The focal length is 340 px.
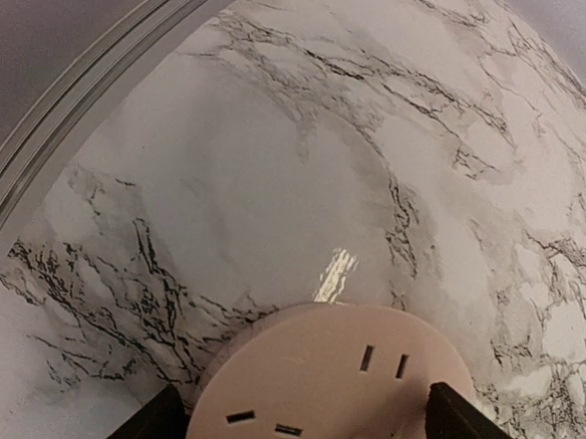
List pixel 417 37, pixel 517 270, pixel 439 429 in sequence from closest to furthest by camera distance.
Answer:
pixel 439 429 < pixel 517 270 < pixel 417 37

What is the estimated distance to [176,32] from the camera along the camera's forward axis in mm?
141

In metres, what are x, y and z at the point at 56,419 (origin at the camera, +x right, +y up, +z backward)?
(-0.090, -0.074, -0.090)

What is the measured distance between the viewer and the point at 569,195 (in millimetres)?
174

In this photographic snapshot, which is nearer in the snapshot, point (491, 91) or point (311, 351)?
point (311, 351)

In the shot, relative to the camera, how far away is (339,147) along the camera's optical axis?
14.0 centimetres

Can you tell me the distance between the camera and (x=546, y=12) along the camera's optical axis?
0.703ft

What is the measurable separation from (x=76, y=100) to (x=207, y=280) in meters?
0.103

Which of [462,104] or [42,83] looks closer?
[42,83]

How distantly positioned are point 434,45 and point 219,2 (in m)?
0.125

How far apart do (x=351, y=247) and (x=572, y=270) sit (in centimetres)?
15.8

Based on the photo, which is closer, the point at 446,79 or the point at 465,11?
the point at 446,79

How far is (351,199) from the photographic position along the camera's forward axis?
0.135m

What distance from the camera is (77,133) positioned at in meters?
0.119

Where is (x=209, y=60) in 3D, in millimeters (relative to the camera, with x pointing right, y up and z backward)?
(-38, 72, -137)

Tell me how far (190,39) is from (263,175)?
78mm

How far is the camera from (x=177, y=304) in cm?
11.1

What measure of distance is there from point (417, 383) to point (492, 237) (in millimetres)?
95

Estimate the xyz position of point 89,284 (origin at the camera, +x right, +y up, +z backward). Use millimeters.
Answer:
(-74, -23, -106)

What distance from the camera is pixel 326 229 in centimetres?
13.0

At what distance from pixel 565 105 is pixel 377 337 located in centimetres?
25.9

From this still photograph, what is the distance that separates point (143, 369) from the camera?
0.103 meters

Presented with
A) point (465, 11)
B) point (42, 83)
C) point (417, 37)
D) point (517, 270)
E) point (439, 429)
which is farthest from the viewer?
point (465, 11)
